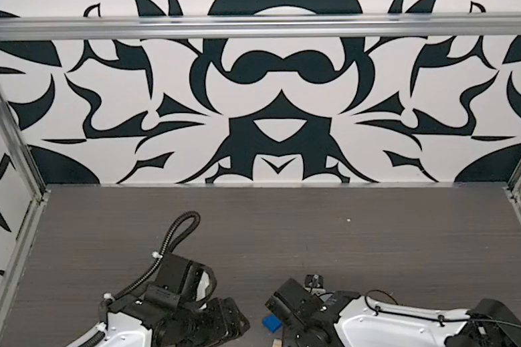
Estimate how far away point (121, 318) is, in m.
0.624
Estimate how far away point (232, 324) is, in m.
0.797
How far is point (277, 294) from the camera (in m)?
0.772
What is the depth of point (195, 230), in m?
0.783
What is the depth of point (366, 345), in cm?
65.6
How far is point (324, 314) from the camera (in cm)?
69.9
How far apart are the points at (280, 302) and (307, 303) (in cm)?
4.3
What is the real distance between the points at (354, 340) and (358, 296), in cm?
6.2
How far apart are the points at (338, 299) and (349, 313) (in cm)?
4.7
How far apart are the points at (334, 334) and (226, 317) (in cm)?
18.3
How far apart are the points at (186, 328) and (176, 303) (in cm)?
6.1
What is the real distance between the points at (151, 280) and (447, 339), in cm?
39.2
